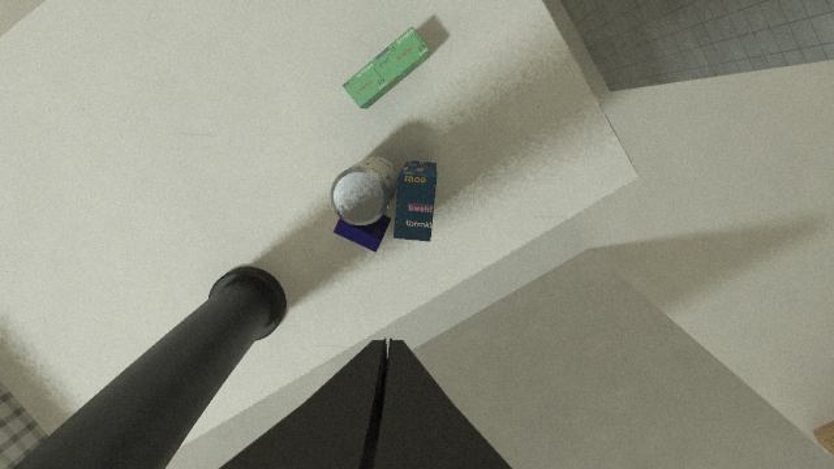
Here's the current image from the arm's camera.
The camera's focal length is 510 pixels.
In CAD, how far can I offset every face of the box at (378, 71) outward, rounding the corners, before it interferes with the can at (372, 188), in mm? 52
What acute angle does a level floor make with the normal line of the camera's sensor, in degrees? 77
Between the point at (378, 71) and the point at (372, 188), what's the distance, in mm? 130
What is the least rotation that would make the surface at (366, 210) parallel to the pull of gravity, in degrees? 90
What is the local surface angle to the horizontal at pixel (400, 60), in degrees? 1
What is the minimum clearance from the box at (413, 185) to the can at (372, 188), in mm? 8
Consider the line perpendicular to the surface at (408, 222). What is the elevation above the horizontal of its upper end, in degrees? 90
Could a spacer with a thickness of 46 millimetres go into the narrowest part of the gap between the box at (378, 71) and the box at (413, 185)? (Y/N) Y.
